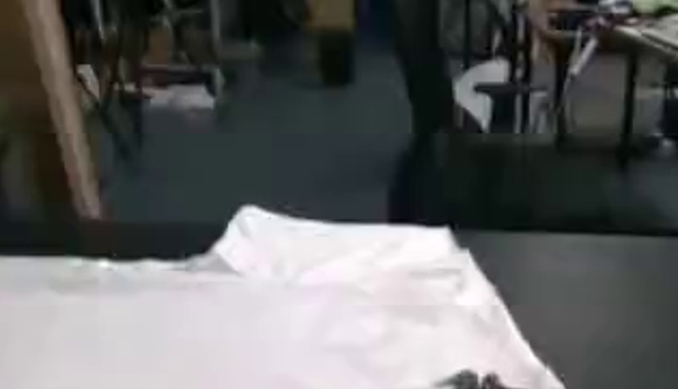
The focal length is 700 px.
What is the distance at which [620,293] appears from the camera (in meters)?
0.48

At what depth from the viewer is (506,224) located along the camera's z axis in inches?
61.83

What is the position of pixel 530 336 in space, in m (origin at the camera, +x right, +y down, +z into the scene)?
(0.124, 0.092, 0.437)

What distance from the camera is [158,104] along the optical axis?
4.82 m

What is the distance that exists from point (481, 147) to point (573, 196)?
0.32 m

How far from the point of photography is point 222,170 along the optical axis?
3628mm

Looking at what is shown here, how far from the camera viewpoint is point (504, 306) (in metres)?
0.48

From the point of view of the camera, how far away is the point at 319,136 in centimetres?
418.4

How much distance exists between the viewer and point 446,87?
1.68 metres

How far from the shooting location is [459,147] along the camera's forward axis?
1.52 meters

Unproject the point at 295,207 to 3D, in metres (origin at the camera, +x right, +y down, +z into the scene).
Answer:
(-0.175, 0.059, 3.136)

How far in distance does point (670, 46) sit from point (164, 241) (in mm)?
1505

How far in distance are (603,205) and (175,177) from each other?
7.891ft

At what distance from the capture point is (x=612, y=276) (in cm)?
50.8

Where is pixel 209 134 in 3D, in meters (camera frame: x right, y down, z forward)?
(-0.731, -0.345, 4.277)

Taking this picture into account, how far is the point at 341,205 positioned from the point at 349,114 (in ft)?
5.30
